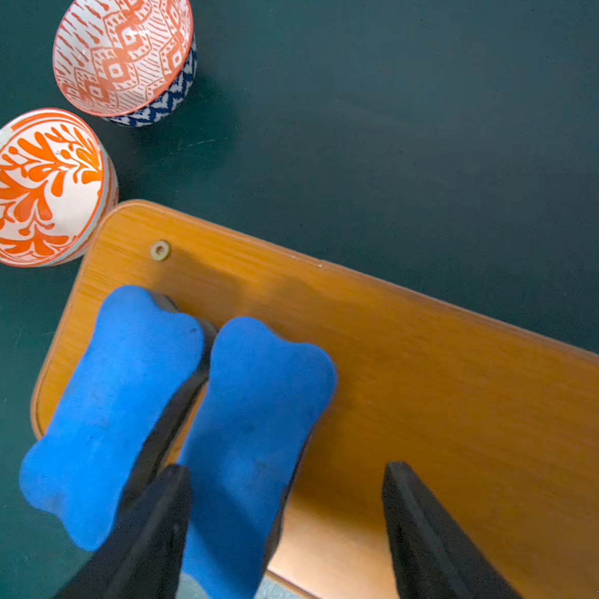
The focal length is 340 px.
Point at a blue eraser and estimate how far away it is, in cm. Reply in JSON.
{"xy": [273, 379], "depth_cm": 9.7}
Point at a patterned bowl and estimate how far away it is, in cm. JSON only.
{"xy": [44, 181], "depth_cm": 29.1}
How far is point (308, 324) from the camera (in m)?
0.119
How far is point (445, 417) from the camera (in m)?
0.107
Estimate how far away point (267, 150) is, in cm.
29.3
